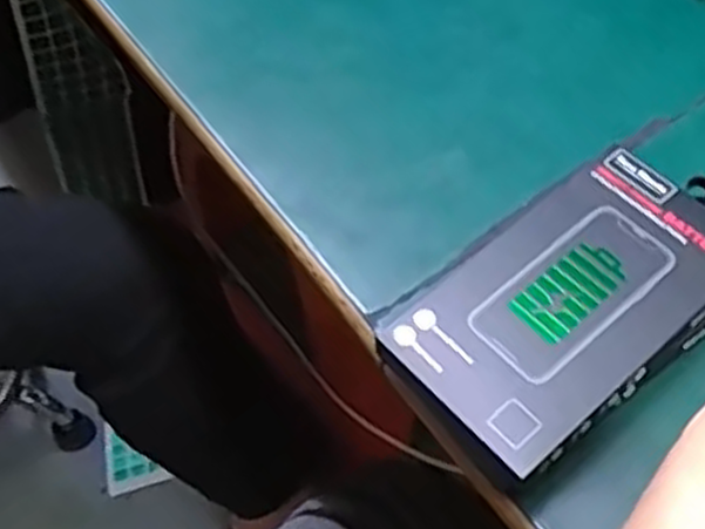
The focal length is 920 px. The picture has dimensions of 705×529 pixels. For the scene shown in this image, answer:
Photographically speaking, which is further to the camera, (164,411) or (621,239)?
(164,411)

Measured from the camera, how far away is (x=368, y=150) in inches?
17.08

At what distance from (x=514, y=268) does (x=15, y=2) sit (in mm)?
655

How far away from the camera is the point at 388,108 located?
17.58 inches

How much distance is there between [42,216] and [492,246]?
19.55 inches

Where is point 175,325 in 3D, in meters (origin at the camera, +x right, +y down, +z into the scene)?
(-0.141, 0.049, 0.782)

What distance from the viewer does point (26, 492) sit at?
113.5 centimetres

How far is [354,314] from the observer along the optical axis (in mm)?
386

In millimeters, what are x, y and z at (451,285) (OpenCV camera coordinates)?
(39, 8, 356)

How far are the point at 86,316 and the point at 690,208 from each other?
1.790 ft

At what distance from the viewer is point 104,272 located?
30.18 inches

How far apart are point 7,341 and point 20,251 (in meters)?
0.08

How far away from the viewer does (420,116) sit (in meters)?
0.44

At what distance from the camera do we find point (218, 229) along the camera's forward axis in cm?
93.0

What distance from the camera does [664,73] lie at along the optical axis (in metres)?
0.43

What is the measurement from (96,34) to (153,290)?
27.6 centimetres

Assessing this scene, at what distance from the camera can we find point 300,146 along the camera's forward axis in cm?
44.3

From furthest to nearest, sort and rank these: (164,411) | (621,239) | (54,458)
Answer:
(54,458) > (164,411) > (621,239)

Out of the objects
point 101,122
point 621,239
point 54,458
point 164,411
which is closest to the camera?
point 621,239

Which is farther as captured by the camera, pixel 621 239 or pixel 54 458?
pixel 54 458

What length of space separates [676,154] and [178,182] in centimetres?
62.6

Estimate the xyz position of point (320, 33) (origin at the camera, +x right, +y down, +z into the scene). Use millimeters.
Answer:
(-15, -119, 479)

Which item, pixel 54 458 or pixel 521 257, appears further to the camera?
pixel 54 458
